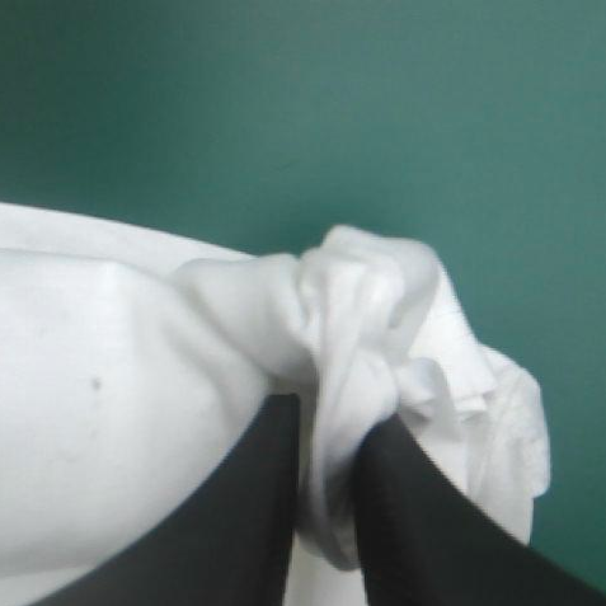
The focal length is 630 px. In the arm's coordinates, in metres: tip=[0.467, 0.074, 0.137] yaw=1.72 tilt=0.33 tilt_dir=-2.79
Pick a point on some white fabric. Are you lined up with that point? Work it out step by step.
White fabric: pixel (67, 329)
Where the gripper would land: (326, 440)
Error right in the picture ≈ -0.059 m
Error up in the picture ≈ 0.018 m
Picture right, in the arm's axes = (cos(yaw), sin(yaw)) = (cos(1.72), sin(1.72)) = (-0.149, 0.989)
Picture up, in the arm's axes = (-sin(yaw), cos(yaw)) = (-0.989, -0.149)
Move = error right × picture right + error up × picture up = -0.059 × (-0.149, 0.989) + 0.018 × (-0.989, -0.149) = (-0.009, -0.061) m
New position = tip + move = (0.467, 0.074) + (-0.009, -0.061) = (0.458, 0.013) m
Length of the move = √((-0.009)² + (-0.061)²) = 0.062 m
Lined up (within 0.02 m)? 0.062 ≥ 0.02, so no
